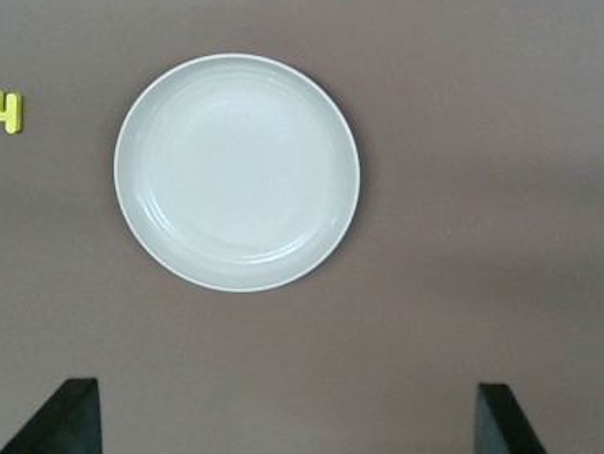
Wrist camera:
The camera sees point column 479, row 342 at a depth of 58 cm.
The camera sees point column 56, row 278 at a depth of 59 cm.
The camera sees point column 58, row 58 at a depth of 52 cm.
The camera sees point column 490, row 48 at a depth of 49 cm.
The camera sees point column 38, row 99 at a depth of 53 cm.
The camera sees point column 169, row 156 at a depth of 54 cm.
